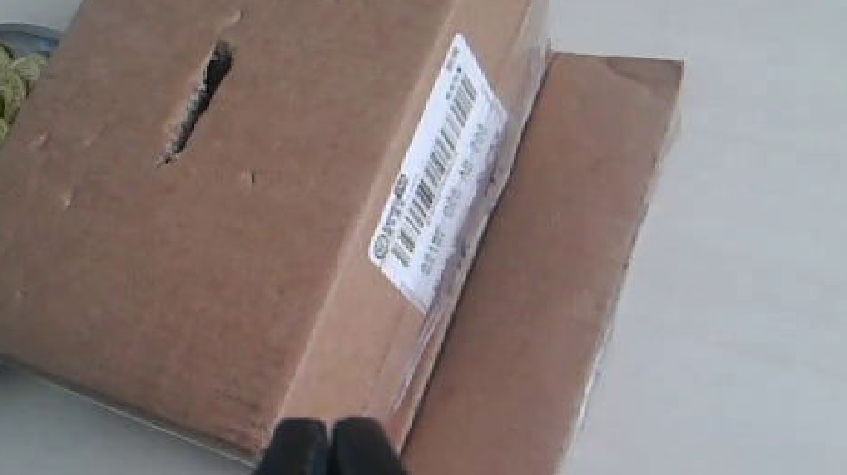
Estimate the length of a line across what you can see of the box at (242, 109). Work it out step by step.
Physical size ≈ 15.7 cm
Edge pixels: (63, 40), (491, 206)
Size in pixels = √((491 − 63)² + (206 − 40)²) = 459 px
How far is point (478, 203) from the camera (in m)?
0.302
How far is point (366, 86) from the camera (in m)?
0.260
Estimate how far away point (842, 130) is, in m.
0.323
